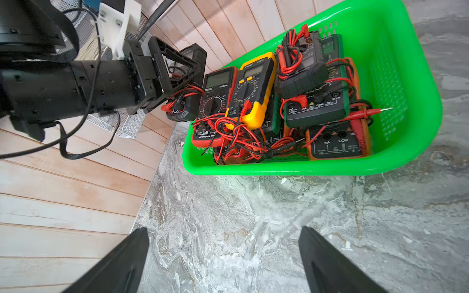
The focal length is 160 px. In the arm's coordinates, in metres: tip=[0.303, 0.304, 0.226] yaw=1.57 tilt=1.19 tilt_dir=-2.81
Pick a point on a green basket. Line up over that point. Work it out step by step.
Green basket: pixel (373, 25)
Going straight down, the gripper lands at: (320, 255)
Gap right in the image ≈ 0.170 m
Gap up in the image ≈ 0.263 m
Image right, in the arm's axes = (cos(yaw), sin(yaw)) = (cos(1.57), sin(1.57)) = (0.001, 1.000)
Image up, in the arm's axes = (-sin(yaw), cos(yaw)) = (-1.000, 0.001)
Move = gap right × image right + gap up × image up = 0.170 × (0.001, 1.000) + 0.263 × (-1.000, 0.001) = (-0.263, 0.170) m
Target = tip + move = (0.303, 0.304) + (-0.263, 0.170) = (0.040, 0.474) m
Distance to move = √((-0.263)² + 0.170²) = 0.313 m
Lined up before the move (within 0.02 m)? 0.313 ≥ 0.02, so no
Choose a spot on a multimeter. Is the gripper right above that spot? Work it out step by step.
Multimeter: pixel (256, 76)
Going straight down, the gripper lands at: (320, 255)
Gap right in the image ≈ 0.000 m
Gap up in the image ≈ 0.239 m
Image right, in the arm's axes = (cos(yaw), sin(yaw)) = (cos(1.57), sin(1.57)) = (0.001, 1.000)
Image up, in the arm's axes = (-sin(yaw), cos(yaw)) = (-1.000, 0.001)
Move = gap right × image right + gap up × image up = 0.000 × (0.001, 1.000) + 0.239 × (-1.000, 0.001) = (-0.239, 0.000) m
Target = tip + move = (0.303, 0.304) + (-0.239, 0.000) = (0.064, 0.304) m
Distance to move = √((-0.239)² + 0.000²) = 0.239 m
Lined up (within 0.02 m)? 0.239 ≥ 0.02, so no
